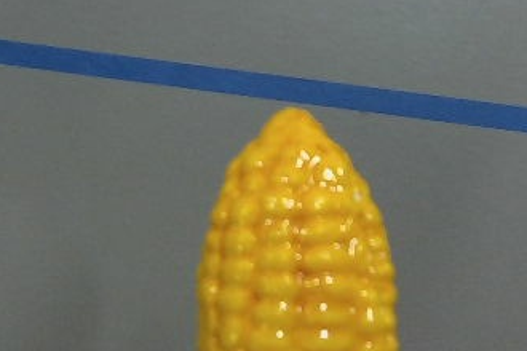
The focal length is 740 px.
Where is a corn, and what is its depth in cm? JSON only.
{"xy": [297, 348], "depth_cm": 12.9}
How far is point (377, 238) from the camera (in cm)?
14.3
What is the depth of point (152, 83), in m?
0.285
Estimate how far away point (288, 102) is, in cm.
28.1
